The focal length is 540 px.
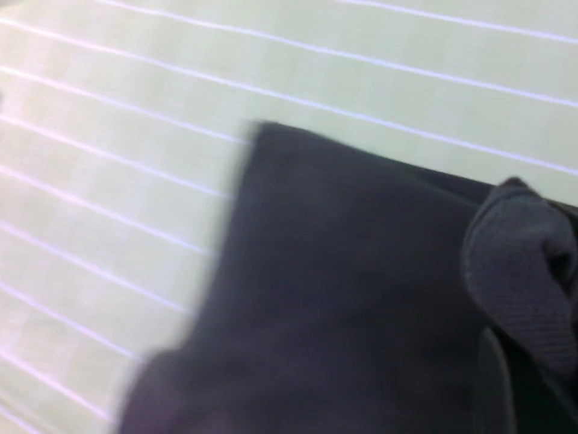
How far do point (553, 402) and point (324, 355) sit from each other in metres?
0.225

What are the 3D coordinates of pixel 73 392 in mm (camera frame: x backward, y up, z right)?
(-368, -114, -140)

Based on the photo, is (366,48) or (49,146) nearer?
(366,48)

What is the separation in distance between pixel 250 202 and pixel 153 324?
102mm

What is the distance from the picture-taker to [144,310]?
369 millimetres

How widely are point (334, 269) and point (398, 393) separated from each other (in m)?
0.077

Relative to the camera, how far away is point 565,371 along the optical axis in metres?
0.090

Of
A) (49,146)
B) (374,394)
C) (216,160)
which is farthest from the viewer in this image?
(49,146)

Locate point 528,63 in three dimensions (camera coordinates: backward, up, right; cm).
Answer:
(-32.6, 9.3, 14.6)

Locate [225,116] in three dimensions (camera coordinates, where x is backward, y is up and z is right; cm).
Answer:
(-38.9, 7.1, -4.4)

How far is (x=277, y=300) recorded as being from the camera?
0.323m

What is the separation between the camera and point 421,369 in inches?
11.33

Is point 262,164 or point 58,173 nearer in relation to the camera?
point 262,164

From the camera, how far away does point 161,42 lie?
1.399 feet

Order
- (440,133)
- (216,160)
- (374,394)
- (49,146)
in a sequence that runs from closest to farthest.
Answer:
(374,394)
(440,133)
(216,160)
(49,146)

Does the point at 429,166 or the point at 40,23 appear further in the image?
the point at 40,23

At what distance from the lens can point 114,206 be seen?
15.78 inches

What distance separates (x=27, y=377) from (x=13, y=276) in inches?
2.96

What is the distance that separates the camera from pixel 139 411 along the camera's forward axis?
1.084 ft

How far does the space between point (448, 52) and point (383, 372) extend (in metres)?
0.203

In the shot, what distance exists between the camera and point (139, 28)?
1.435 ft

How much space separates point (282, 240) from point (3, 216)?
23.2 cm

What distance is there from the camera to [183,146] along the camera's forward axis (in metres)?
0.394
